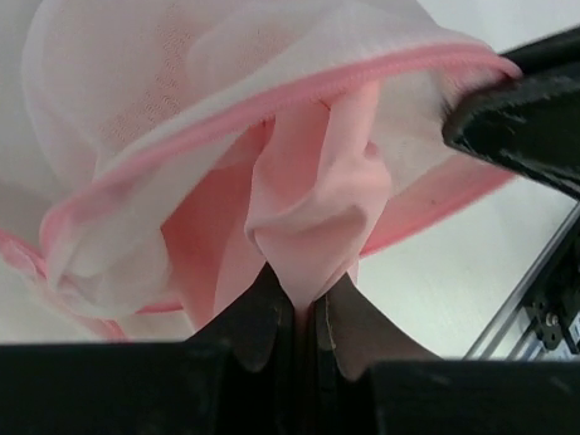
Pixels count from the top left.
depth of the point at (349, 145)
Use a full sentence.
The camera is separated from the point at (349, 145) by 10 cm.
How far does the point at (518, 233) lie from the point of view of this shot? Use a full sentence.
The point at (518, 233) has a depth from the camera of 44 cm.
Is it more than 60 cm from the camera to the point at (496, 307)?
no
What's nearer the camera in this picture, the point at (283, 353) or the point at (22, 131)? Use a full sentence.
Checking the point at (283, 353) against the point at (22, 131), the one with less depth is the point at (283, 353).
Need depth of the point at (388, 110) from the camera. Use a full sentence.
From the lens, the point at (388, 110) is about 11 cm away.
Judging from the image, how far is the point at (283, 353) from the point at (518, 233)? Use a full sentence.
The Euclidean distance from the point at (283, 353) to the point at (518, 233) measures 42 cm.
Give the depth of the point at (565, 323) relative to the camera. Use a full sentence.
The point at (565, 323) is at a depth of 47 cm.
